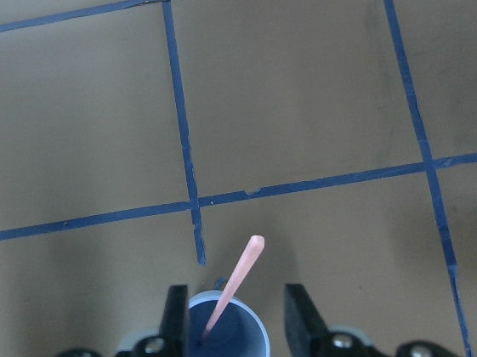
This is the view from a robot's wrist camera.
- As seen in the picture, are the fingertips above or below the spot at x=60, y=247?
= below
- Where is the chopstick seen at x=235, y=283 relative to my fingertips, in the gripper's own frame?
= right 6 mm, down 27 mm, forward 87 mm
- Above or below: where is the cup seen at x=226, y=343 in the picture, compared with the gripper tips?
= below
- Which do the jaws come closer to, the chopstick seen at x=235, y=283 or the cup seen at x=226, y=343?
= chopstick
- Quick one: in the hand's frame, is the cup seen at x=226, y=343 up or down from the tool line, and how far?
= down 138 mm
